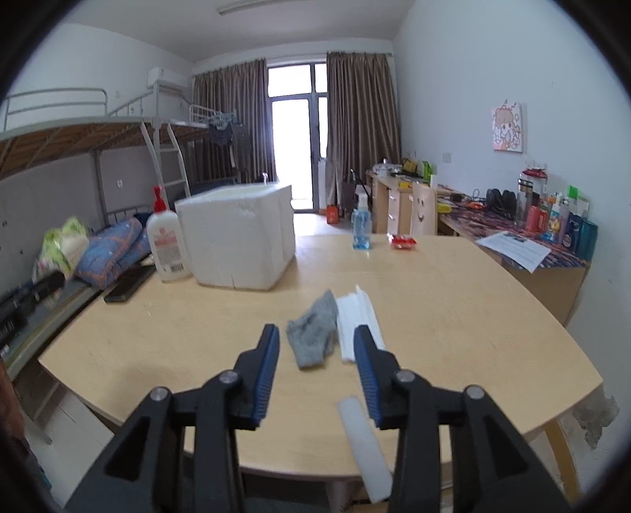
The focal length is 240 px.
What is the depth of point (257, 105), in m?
3.10
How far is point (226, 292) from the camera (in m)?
0.41
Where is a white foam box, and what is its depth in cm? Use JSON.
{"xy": [239, 237], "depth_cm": 36.5}
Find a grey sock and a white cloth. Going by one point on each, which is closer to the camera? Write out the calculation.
Grey sock: at (312, 335), depth ~ 27.5 cm
White cloth: at (355, 310), depth ~ 31.7 cm
Depths: 27.5 < 31.7
Closer: grey sock
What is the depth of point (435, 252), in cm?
53.8
